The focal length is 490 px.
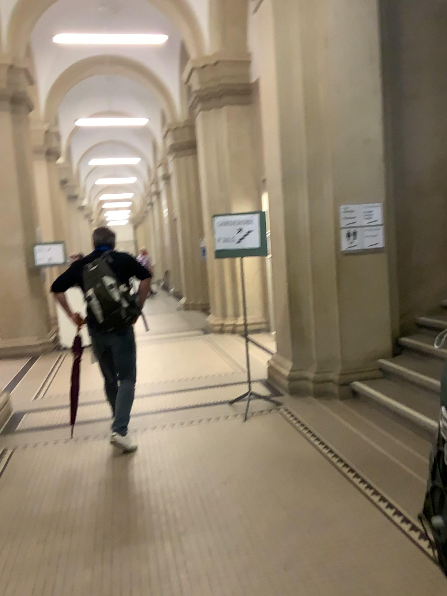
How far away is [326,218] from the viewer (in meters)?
4.66

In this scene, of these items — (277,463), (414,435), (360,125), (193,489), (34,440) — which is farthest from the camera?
(360,125)

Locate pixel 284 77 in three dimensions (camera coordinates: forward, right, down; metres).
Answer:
(4.80, 0.58, -2.13)

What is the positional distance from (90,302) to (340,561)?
2.43 metres

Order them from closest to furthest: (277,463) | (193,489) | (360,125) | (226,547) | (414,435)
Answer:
1. (226,547)
2. (193,489)
3. (277,463)
4. (414,435)
5. (360,125)

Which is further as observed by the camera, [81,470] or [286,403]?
[286,403]

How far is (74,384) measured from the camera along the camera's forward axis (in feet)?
14.8

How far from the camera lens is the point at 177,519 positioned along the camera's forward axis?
2.77 m

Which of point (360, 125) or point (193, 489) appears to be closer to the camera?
point (193, 489)

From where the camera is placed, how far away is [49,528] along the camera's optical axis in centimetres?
279

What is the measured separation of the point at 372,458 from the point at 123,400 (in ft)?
6.16

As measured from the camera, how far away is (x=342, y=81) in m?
4.53

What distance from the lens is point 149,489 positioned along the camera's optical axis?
3154mm

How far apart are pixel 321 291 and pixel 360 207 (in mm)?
873

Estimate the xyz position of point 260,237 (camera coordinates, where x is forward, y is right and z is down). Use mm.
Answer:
(4363, 320, -518)

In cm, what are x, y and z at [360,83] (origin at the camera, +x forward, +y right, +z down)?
(455, 125, -195)

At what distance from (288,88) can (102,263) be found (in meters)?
2.49

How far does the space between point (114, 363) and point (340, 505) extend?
2002 millimetres

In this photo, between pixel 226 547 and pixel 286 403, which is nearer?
pixel 226 547

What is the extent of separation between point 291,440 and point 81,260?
2.16 metres

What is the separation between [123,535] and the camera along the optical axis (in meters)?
2.66

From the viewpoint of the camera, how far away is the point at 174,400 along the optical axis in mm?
4957

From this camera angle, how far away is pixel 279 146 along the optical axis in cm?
486
